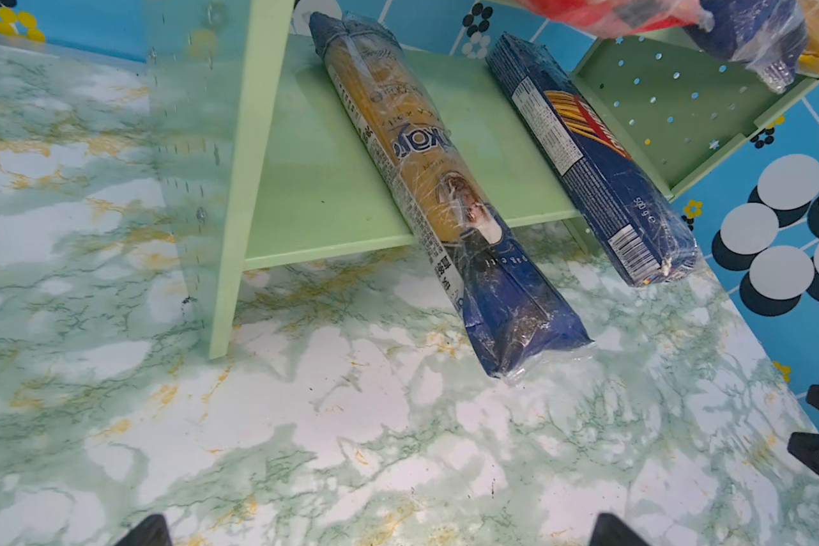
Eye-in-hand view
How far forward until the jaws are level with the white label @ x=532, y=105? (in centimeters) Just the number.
38.4
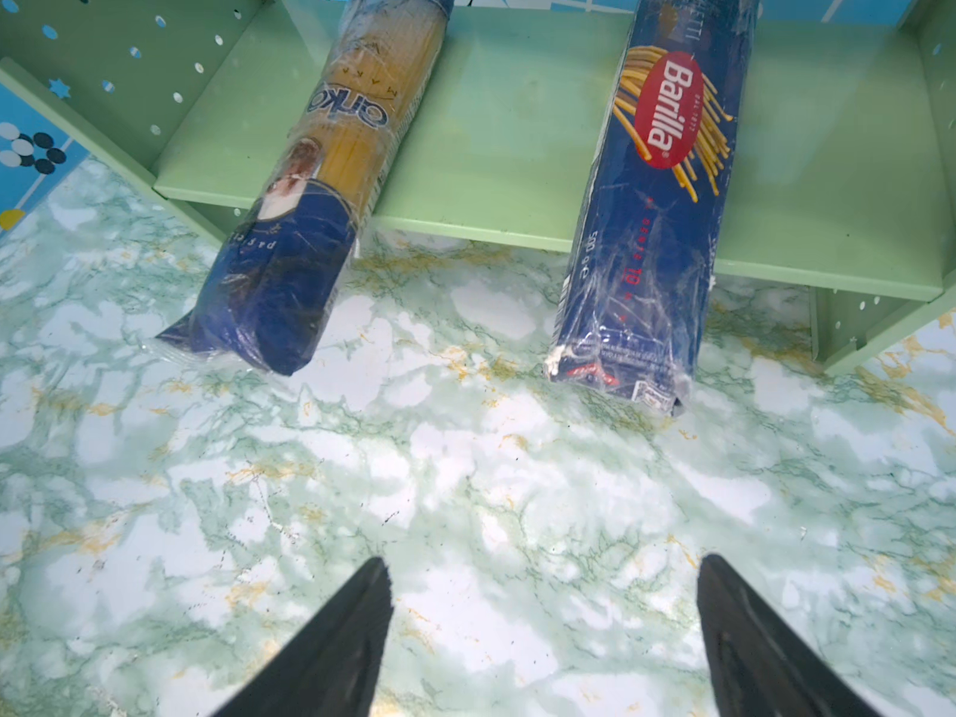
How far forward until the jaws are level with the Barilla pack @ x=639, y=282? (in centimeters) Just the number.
10.0
